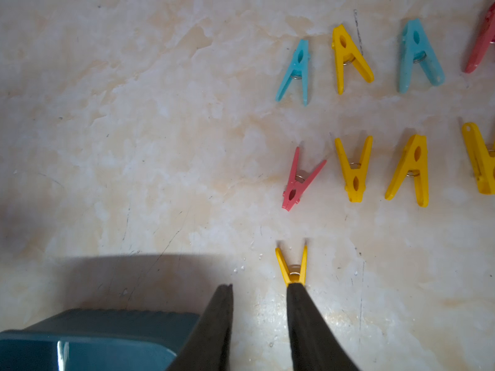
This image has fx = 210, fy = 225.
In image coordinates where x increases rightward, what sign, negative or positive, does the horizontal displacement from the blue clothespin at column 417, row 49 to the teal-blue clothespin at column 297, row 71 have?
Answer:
Negative
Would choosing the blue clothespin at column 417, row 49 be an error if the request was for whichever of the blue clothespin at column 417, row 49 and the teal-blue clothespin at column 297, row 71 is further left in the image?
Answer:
Yes
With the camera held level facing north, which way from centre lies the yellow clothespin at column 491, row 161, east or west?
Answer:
East
